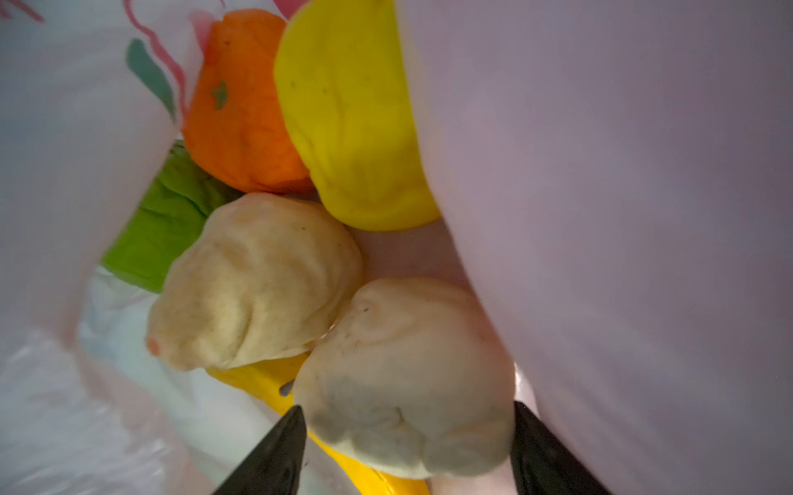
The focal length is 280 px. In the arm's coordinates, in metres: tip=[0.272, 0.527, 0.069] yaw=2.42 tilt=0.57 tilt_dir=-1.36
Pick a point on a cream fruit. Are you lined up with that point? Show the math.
Cream fruit: at (408, 376)
Where the gripper would land: (399, 416)
Error right in the picture ≈ 0.008 m
Error up in the picture ≈ 0.019 m
Picture right, in the arm's axes = (cos(yaw), sin(yaw)) = (cos(2.42), sin(2.42)) = (-0.751, 0.661)
Picture up, in the arm's axes = (-sin(yaw), cos(yaw)) = (-0.661, -0.751)
Move = error right · picture right + error up · picture up = 0.008 · (-0.751, 0.661) + 0.019 · (-0.661, -0.751) = (-0.019, -0.009) m
New position = tip + move = (0.272, 0.527) + (-0.019, -0.009) = (0.253, 0.518) m
Length of the move = √((-0.019)² + (-0.009)²) = 0.021 m
Lined up (within 0.02 m)? 0.021 ≥ 0.02, so no
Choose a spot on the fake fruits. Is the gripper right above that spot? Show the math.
Fake fruits: at (257, 279)
Where the gripper would land: (399, 416)
Error right in the picture ≈ -0.047 m
Error up in the picture ≈ 0.043 m
Picture right, in the arm's axes = (cos(yaw), sin(yaw)) = (cos(2.42), sin(2.42)) = (-0.751, 0.661)
Picture up, in the arm's axes = (-sin(yaw), cos(yaw)) = (-0.661, -0.751)
Move = error right · picture right + error up · picture up = -0.047 · (-0.751, 0.661) + 0.043 · (-0.661, -0.751) = (0.007, -0.063) m
New position = tip + move = (0.272, 0.527) + (0.007, -0.063) = (0.279, 0.464) m
Length of the move = √(0.007² + (-0.063)²) = 0.063 m
Lined up (within 0.02 m)? 0.063 ≥ 0.02, so no
